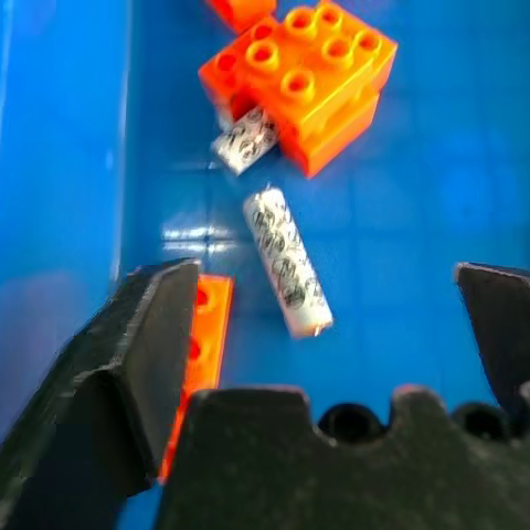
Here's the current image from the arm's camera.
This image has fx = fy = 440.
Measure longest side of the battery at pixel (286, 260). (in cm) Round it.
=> 5 centimeters
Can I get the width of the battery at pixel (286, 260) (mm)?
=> 15 millimeters
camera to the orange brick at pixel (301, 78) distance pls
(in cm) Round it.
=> 14 centimeters
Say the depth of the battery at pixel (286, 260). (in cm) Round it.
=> 14 centimeters
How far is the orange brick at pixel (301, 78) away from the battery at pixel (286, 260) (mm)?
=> 58 millimeters
